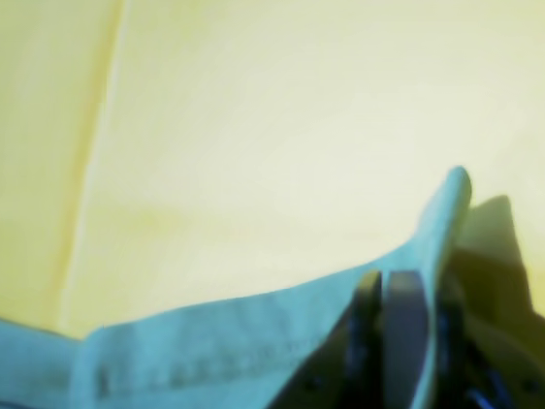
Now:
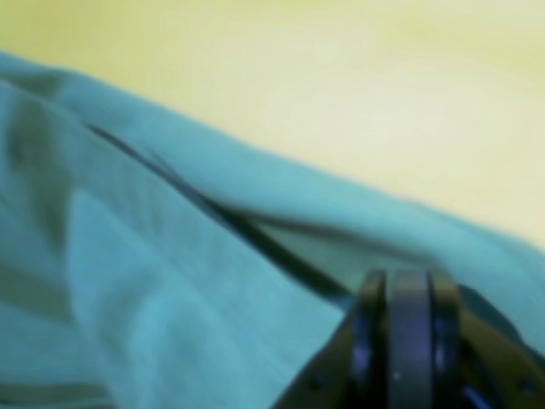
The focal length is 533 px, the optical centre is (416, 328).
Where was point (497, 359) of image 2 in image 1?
on the gripper
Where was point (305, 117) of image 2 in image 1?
hidden
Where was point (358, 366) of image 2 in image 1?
on the gripper
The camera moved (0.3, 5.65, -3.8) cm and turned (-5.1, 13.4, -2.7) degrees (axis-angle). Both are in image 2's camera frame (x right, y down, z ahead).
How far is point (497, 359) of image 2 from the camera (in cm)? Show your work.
Match in image 1: it moves with the camera, so can't triangulate
Estimated depth ≈ 9.2 cm
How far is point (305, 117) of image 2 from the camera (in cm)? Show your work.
Match in image 1: hidden, so can't triangulate
Estimated depth ≈ 15.1 cm
